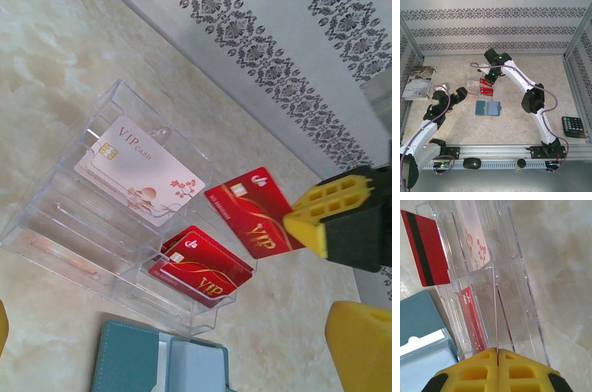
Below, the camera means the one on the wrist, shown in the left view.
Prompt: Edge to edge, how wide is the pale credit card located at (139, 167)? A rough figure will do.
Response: 55 mm.

